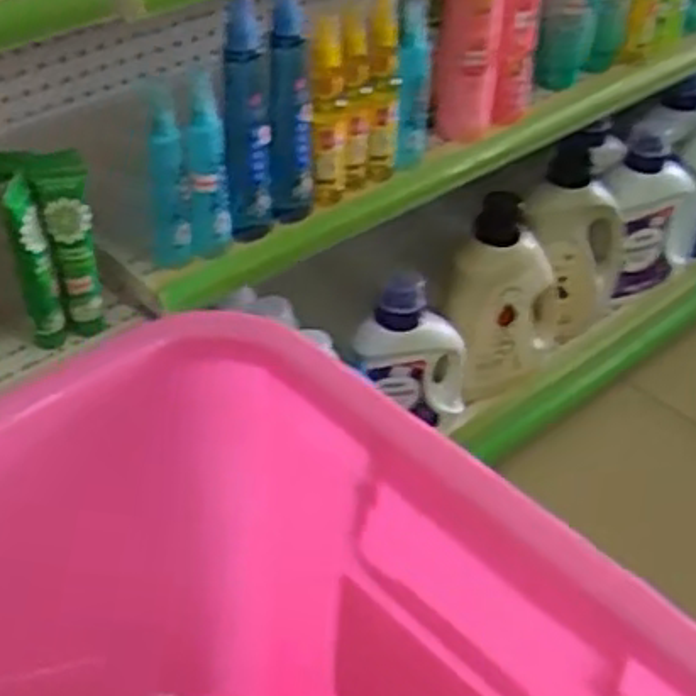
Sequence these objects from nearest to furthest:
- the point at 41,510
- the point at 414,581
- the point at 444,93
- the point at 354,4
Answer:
1. the point at 414,581
2. the point at 41,510
3. the point at 354,4
4. the point at 444,93

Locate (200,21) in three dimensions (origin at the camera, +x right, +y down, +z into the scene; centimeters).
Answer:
(-17.4, -38.5, 114.8)

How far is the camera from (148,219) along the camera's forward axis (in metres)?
0.877

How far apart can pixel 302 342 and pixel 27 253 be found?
0.396 m

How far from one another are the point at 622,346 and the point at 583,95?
0.465 m

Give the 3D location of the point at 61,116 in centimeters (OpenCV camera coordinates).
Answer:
(-32.2, -26.1, 109.4)

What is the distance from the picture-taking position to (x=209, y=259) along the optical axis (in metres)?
0.891

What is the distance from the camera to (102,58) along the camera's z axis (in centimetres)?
110.1

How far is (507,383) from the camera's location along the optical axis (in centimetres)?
130.7

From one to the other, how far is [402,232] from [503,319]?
37.4cm

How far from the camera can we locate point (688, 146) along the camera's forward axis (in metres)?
1.410

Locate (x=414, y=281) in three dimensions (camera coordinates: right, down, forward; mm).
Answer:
(74, -75, 1112)

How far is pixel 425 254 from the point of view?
4.956 ft

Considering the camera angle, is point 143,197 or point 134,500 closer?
point 134,500

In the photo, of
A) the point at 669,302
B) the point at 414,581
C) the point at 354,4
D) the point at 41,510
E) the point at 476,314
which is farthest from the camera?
the point at 669,302

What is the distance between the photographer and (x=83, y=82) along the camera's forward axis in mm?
1100

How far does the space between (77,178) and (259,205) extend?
0.185m

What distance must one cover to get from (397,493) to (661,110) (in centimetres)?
113.9

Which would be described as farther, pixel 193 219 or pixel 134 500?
pixel 193 219

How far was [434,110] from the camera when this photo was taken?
3.459 feet

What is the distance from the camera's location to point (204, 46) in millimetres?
1174

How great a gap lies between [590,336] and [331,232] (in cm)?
60.0

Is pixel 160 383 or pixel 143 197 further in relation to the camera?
pixel 143 197
